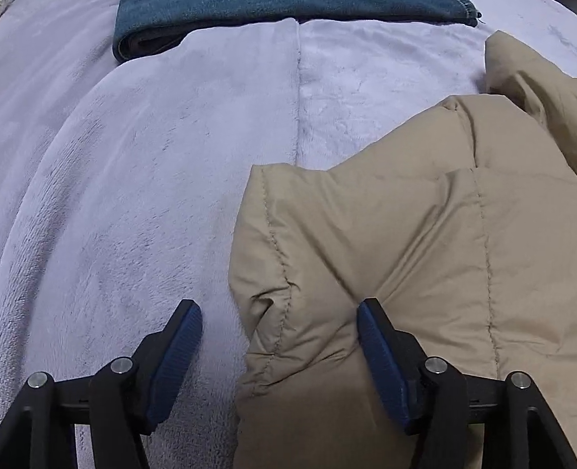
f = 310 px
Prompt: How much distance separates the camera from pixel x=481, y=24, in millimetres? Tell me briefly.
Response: Close to 281 mm.

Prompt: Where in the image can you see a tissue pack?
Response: I don't see a tissue pack.

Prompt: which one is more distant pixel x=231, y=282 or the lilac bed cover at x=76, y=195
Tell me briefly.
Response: The lilac bed cover at x=76, y=195 sits farther back.

